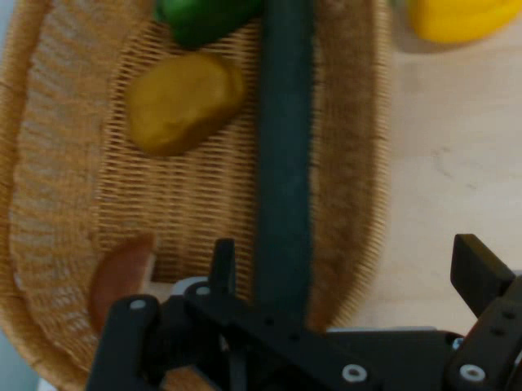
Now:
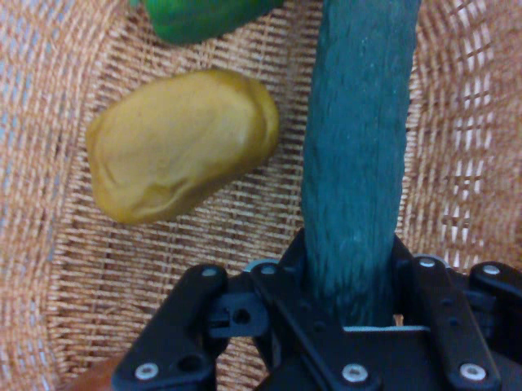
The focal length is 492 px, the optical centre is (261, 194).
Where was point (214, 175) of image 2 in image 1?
[204, 117]
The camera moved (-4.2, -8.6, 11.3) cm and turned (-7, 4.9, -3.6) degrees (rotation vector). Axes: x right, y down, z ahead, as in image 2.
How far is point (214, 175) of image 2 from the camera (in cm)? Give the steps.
In image 1: (204, 117)
Lens distortion: small
Corrected for the turn = (204, 117) rotated by (7, -4.9, 3.6) degrees = (166, 47)
Parallax in y = 47 - 175 = -128 px
Pixels from centre = 47 - 194 = -147 px
Depth = (focal length · move down - pixels from centre · move ahead) / parallax = (492 · (-8.6) - (-147) · 11.3) / (-128) = (-4231.2 - (-1661.1)) / (-128) = -2570.1 / (-128) = 20.1 cm
